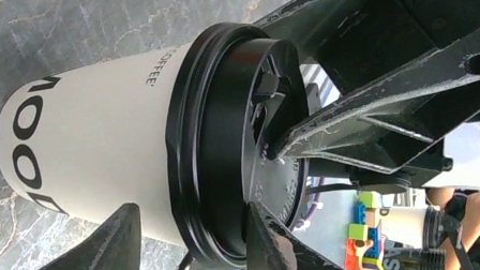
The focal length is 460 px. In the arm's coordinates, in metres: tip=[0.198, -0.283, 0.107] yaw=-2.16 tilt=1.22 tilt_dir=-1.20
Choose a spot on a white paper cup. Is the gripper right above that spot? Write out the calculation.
White paper cup: pixel (108, 143)
Going straight down, the gripper lands at: (190, 212)
Error right in the picture: about -0.009 m
Error up in the picture: about 0.022 m
Picture right, in the arm's axes = (cos(yaw), sin(yaw)) = (cos(-2.16), sin(-2.16)) = (-0.556, -0.831)
Picture up, in the arm's axes = (-sin(yaw), cos(yaw)) = (0.831, -0.556)
Move = error right * picture right + error up * picture up = -0.009 * (-0.556, -0.831) + 0.022 * (0.831, -0.556) = (0.023, -0.005) m
New position = tip + move = (0.198, -0.283) + (0.023, -0.005) = (0.221, -0.288) m
Distance to move = sqrt(0.023^2 + (-0.005)^2) = 0.024 m
Lined up (within 0.02 m)? 0.024 >= 0.02, so no
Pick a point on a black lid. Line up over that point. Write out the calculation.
Black lid: pixel (238, 105)
Going straight down, the gripper lands at: (190, 212)
Error right in the picture: about -0.003 m
Error up in the picture: about 0.033 m
Picture right, in the arm's axes = (cos(yaw), sin(yaw)) = (cos(-2.16), sin(-2.16)) = (-0.556, -0.831)
Picture up, in the arm's axes = (-sin(yaw), cos(yaw)) = (0.831, -0.556)
Move = error right * picture right + error up * picture up = -0.003 * (-0.556, -0.831) + 0.033 * (0.831, -0.556) = (0.029, -0.016) m
New position = tip + move = (0.198, -0.283) + (0.029, -0.016) = (0.227, -0.299) m
Distance to move = sqrt(0.029^2 + (-0.016)^2) = 0.033 m
Lined up to begin with (within 0.02 m)? 0.033 >= 0.02, so no
